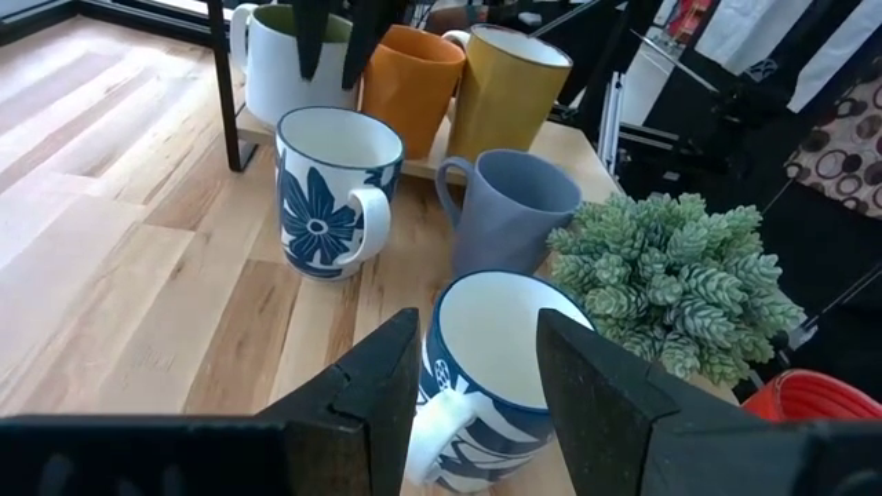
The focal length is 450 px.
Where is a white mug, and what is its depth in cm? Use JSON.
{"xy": [338, 146], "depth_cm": 33.3}
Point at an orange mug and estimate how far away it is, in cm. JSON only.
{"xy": [415, 66], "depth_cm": 36.1}
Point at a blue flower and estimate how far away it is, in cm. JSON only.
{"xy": [320, 226], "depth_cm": 30.0}
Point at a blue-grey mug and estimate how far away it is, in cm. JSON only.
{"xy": [483, 429], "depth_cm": 19.0}
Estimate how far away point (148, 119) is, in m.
0.444
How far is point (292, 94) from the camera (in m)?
0.368
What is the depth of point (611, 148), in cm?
66.5
